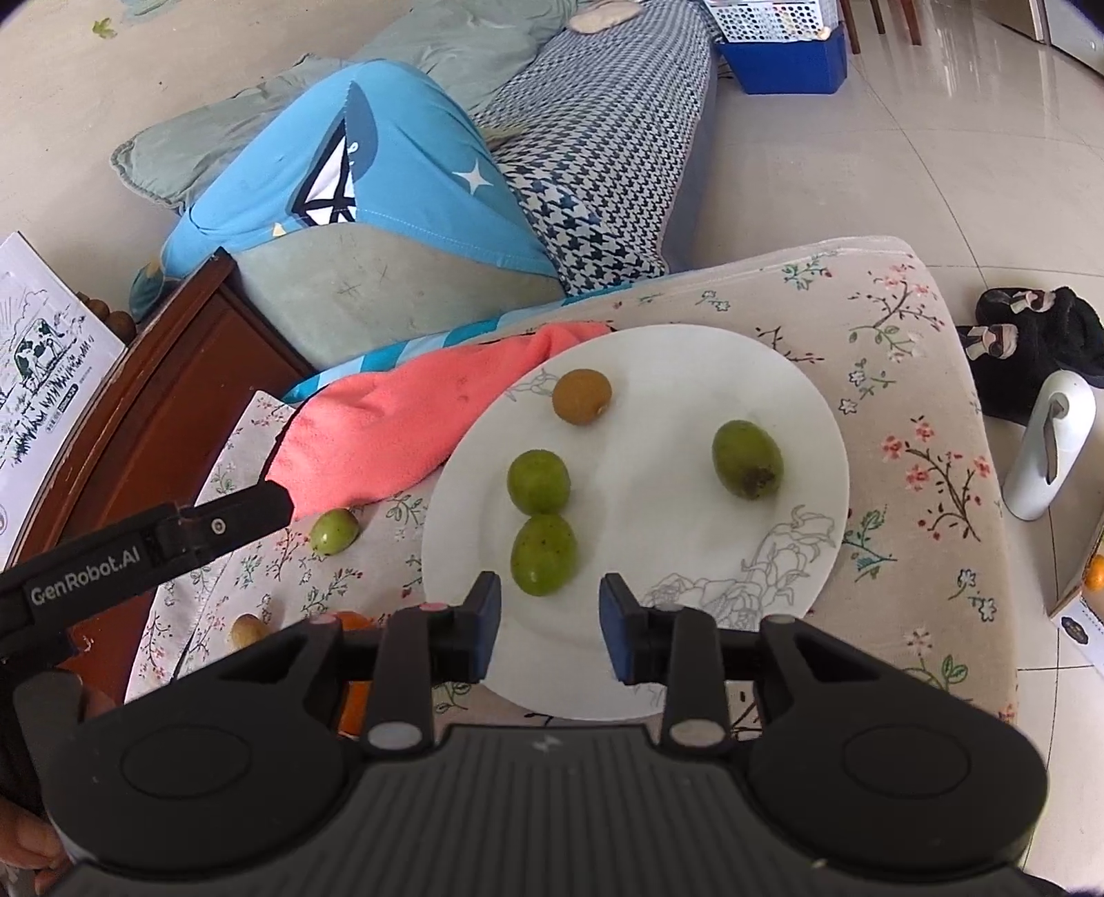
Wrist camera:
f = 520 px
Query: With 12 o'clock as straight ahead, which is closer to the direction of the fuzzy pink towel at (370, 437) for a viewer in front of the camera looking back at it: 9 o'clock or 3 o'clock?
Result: 3 o'clock
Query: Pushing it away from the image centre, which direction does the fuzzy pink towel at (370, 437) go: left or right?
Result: left
